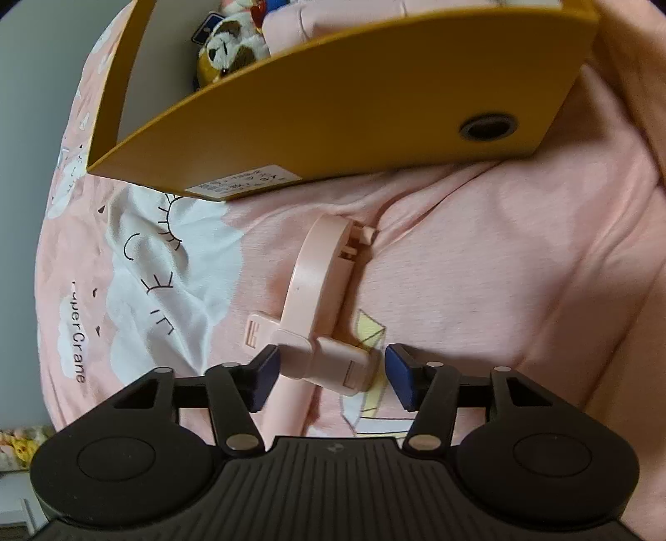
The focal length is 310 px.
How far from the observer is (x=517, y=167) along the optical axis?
0.426 ft

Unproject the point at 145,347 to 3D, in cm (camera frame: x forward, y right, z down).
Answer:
(21.2, -15.2, 5.6)

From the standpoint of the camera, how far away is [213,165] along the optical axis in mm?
122

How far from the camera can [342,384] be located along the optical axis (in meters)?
0.146

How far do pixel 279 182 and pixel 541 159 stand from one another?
0.141m

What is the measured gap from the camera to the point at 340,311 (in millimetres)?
160

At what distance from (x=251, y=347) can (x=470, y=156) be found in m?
0.153

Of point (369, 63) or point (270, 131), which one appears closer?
point (369, 63)

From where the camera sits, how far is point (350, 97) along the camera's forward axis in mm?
79

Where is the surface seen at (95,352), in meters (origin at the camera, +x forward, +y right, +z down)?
(0.213, -0.217, 0.067)

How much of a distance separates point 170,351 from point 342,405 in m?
0.146

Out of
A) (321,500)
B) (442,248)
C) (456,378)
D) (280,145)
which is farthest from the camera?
(442,248)

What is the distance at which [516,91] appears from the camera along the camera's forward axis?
0.226 feet

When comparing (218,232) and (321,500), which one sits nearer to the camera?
(321,500)

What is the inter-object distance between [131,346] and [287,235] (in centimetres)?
16.6

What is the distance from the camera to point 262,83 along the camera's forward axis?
0.066 metres

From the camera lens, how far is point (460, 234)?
5.49 inches

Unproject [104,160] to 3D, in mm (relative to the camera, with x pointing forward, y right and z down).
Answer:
(91, -91, -46)

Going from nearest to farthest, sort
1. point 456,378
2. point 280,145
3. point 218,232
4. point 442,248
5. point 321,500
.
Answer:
point 321,500 → point 456,378 → point 280,145 → point 442,248 → point 218,232

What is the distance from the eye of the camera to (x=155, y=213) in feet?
0.723

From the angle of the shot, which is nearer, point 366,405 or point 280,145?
point 280,145

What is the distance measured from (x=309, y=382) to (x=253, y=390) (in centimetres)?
6.3
